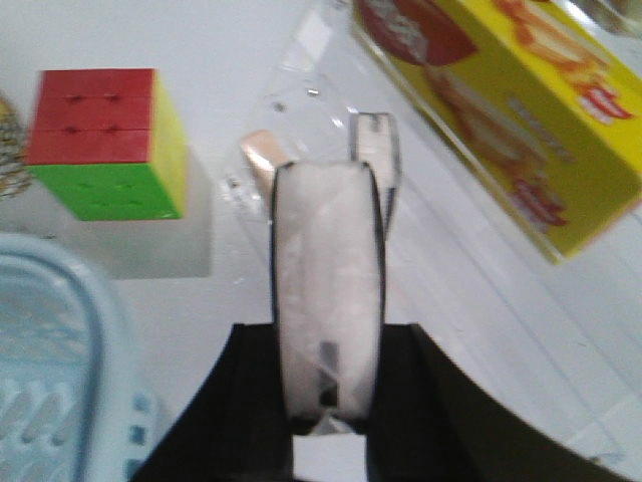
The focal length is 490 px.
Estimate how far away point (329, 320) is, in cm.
8.6
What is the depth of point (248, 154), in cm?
35.9
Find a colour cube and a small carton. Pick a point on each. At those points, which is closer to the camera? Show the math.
Colour cube: at (107, 150), depth ≈ 35.3 cm
Small carton: at (540, 107), depth ≈ 21.3 cm
Comparison: 21.3 < 35.3
Closer to the camera: small carton
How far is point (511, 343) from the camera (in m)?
0.394
